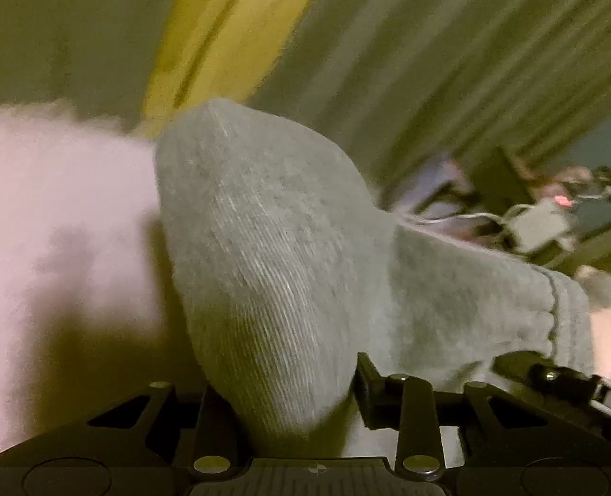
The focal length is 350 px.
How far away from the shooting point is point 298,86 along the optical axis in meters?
1.112

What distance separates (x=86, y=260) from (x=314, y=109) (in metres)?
1.127

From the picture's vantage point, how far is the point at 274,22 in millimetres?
881

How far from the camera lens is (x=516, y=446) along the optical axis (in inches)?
2.21

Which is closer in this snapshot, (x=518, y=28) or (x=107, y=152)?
(x=107, y=152)

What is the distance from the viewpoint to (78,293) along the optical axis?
201 mm

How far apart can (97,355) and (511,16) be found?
145.2 centimetres

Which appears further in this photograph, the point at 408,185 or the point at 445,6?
the point at 408,185

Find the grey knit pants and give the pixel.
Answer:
[277,266]

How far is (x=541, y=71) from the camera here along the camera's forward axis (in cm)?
113.5

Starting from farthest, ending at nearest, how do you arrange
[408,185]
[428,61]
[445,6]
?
[408,185] > [428,61] > [445,6]

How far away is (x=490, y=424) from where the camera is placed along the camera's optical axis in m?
0.068

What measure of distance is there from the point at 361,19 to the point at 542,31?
745 millimetres

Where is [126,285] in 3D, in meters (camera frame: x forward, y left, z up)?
(0.225, 0.124, -0.024)

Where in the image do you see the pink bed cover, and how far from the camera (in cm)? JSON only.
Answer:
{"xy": [30, 247], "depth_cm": 19.6}

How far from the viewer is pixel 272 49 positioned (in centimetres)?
96.2

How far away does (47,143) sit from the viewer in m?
0.249

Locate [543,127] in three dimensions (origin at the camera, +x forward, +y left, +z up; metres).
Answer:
(1.433, -1.184, 0.635)

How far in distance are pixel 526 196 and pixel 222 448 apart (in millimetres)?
1667
